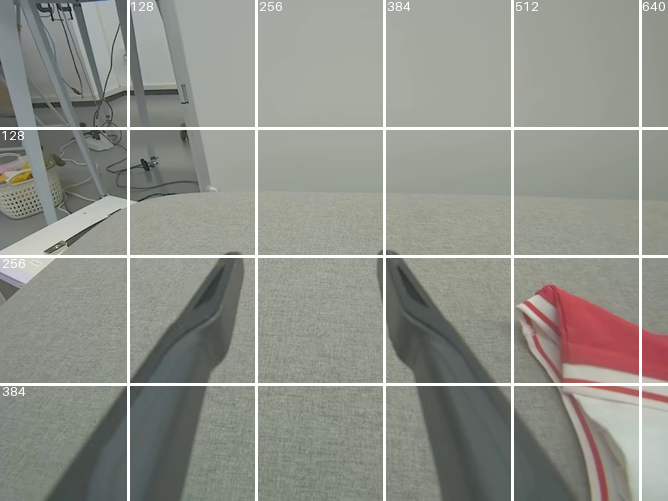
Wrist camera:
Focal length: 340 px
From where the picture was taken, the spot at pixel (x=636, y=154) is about 23.7 inches away.
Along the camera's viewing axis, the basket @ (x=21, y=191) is 44.2 inches out.
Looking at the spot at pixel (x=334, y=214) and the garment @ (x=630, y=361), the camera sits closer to the garment @ (x=630, y=361).
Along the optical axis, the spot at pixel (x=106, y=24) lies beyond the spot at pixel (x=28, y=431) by 75.3 inches.
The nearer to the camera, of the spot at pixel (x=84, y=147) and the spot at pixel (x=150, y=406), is the spot at pixel (x=150, y=406).
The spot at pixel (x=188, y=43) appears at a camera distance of 22.1 inches.
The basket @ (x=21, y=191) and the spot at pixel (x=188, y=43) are 42.7 inches apart.
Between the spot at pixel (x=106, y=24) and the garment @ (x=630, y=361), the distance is 120.5 inches.
